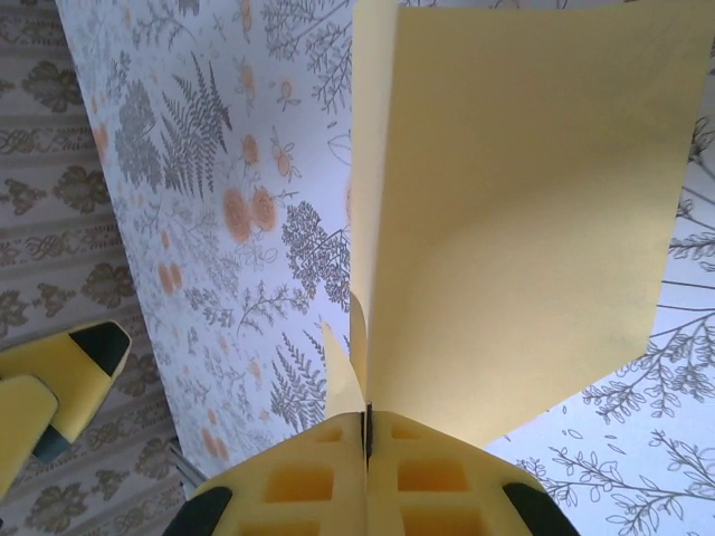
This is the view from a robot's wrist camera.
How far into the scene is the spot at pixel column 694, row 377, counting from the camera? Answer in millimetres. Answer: Somewhere near 129 mm.
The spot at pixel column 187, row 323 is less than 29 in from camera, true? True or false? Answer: true
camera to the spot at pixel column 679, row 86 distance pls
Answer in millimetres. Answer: 113 mm, roughly.
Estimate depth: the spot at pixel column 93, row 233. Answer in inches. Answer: Close to 24.5 in.
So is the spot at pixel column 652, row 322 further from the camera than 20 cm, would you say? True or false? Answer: false
